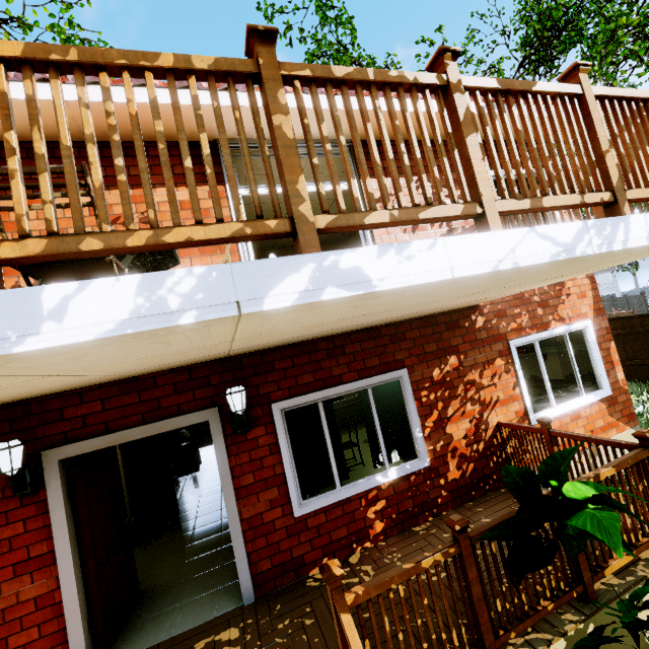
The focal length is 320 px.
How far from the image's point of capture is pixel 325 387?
14.3 feet

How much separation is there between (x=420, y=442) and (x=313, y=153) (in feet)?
13.9

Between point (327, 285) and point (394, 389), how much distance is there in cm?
380

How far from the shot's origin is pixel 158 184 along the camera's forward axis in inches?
162

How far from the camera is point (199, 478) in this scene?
8.85m

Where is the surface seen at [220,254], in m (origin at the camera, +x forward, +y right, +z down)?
(4.21, -1.35, -0.91)

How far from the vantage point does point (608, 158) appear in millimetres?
2115

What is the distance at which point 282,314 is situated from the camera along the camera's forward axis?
1.49m

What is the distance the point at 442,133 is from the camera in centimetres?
541

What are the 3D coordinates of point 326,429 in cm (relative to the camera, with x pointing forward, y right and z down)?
(429, 2, 139)

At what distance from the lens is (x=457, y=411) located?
491cm

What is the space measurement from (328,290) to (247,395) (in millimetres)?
3056

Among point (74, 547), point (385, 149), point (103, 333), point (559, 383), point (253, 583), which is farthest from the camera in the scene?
point (559, 383)

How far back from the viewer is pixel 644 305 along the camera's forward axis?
2416 centimetres

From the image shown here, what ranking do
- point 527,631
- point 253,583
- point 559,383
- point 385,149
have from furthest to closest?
point 559,383, point 253,583, point 527,631, point 385,149

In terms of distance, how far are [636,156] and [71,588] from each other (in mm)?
6163

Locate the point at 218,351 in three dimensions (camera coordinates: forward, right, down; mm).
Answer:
(2824, -922, 234)

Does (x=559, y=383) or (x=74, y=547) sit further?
(x=559, y=383)

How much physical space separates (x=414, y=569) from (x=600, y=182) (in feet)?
9.68

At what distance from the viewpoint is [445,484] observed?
15.3ft

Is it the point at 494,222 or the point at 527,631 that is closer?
the point at 494,222

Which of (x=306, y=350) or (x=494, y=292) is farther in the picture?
(x=306, y=350)

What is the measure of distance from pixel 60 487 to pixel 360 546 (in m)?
3.50
